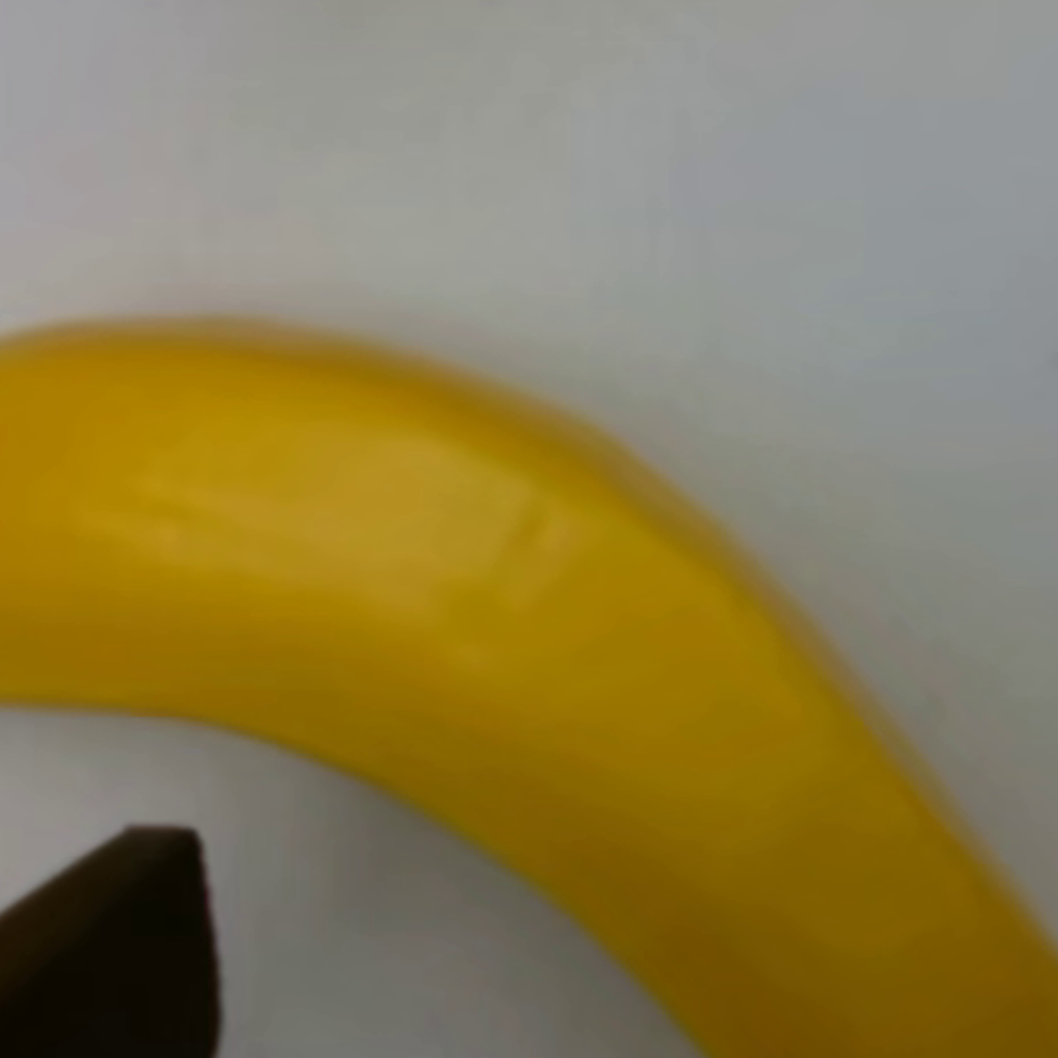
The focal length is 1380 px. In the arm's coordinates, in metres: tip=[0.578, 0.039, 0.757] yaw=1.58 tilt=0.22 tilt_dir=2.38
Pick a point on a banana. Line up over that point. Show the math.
Banana: at (514, 635)
Going straight down, the gripper lands at: (765, 882)
Gap right in the image: about -0.021 m
Gap up in the image: about 0.023 m
Image right, in the arm's axes = (cos(yaw), sin(yaw)) = (cos(1.58), sin(1.58)) = (-0.009, 1.000)
Image up, in the arm's axes = (-sin(yaw), cos(yaw)) = (-1.000, -0.009)
Move = gap right * image right + gap up * image up = -0.021 * (-0.009, 1.000) + 0.023 * (-1.000, -0.009) = (-0.023, -0.021) m
Goal = tip + move = (0.578, 0.039) + (-0.023, -0.021) = (0.555, 0.018) m
Distance to move = sqrt((-0.023)^2 + (-0.021)^2) = 0.031 m
Lined up already (within 0.02 m)? 0.031 >= 0.02, so no
